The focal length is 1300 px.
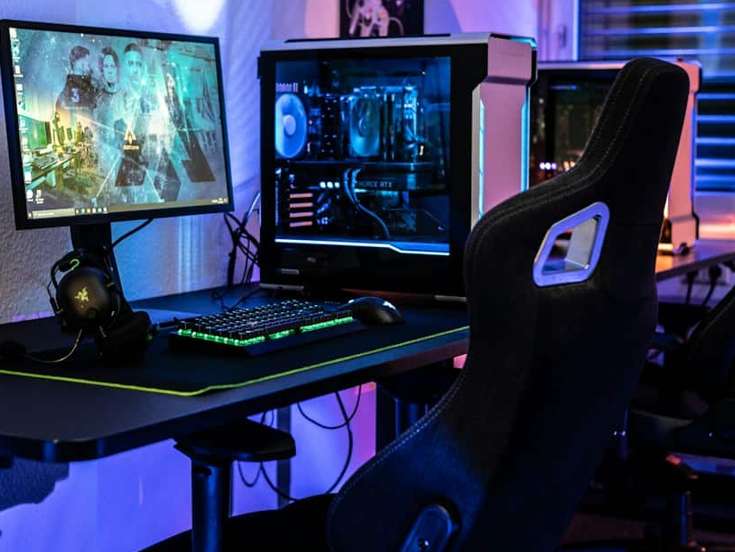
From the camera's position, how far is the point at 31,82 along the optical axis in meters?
1.98

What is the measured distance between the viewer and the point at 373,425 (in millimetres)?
3577

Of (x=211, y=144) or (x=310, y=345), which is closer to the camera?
(x=310, y=345)

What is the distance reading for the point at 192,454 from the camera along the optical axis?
1.54 meters

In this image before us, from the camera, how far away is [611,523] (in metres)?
3.77

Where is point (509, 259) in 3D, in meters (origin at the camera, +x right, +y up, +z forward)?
(0.15, 0.02, 1.38)

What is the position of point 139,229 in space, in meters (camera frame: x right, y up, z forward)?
(-0.42, 0.09, 2.40)

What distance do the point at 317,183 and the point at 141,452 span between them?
0.69 metres

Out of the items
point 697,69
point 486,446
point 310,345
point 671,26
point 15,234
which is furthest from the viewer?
point 671,26

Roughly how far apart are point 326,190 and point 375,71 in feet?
0.84

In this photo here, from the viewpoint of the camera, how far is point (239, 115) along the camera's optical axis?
9.46 feet

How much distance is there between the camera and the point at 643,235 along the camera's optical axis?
1523 mm

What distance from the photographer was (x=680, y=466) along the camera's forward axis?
3.12 m

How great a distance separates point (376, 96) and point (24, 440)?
4.57 feet

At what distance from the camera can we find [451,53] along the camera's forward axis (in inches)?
96.2

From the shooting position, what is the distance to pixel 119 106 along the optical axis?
216 centimetres

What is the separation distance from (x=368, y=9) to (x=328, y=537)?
6.88 feet

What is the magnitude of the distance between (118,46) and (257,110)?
80 cm

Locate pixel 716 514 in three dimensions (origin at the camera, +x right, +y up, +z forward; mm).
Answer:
(1032, -703, 3920)

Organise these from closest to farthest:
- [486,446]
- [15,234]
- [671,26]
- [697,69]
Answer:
[486,446] < [15,234] < [697,69] < [671,26]

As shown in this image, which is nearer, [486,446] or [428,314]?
[486,446]

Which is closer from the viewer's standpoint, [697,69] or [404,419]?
[404,419]

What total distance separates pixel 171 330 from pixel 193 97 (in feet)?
1.86
